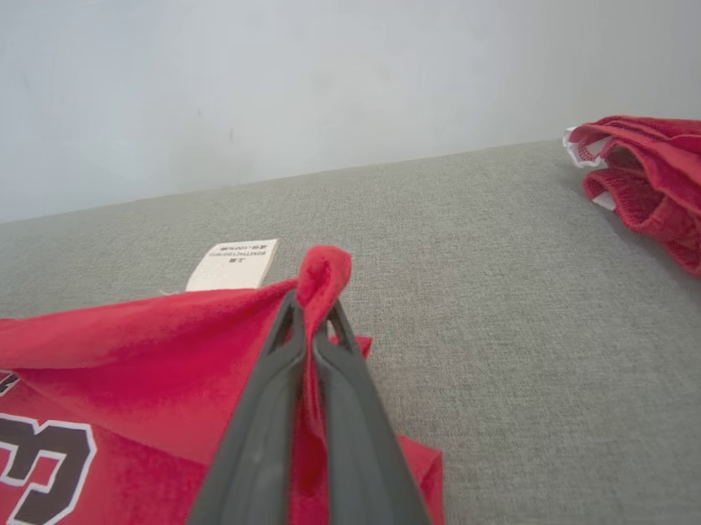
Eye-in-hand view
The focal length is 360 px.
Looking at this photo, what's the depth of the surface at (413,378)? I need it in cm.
Looks like 16.3 centimetres.

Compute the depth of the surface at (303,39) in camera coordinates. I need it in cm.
Looks like 45.4 centimetres.

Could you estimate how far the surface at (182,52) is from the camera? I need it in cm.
About 46.0 centimetres.

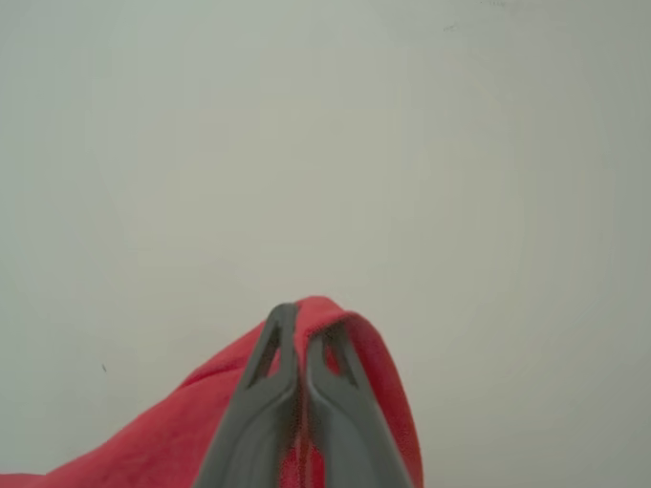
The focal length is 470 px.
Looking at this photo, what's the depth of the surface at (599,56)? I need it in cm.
Looks like 37.4 centimetres.

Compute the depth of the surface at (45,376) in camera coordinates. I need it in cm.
Looks like 57.8 centimetres.

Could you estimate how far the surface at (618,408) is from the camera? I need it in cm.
About 36.9 centimetres.

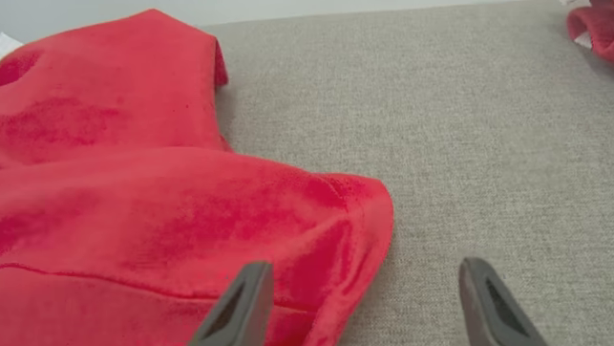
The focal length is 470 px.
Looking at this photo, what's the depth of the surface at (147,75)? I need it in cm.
Looks like 24.7 centimetres.

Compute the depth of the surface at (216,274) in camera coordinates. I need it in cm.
Looks like 13.7 centimetres.

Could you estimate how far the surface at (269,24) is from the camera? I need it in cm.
About 40.8 centimetres.

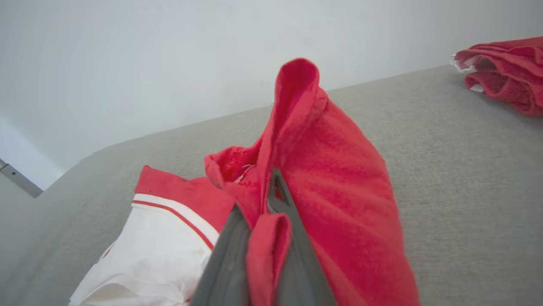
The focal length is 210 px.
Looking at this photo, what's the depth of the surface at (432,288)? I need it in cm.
Looks like 12.4 centimetres.

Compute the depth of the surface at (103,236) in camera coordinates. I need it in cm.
Looks like 25.8 centimetres.

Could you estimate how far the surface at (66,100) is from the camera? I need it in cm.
About 72.5 centimetres.

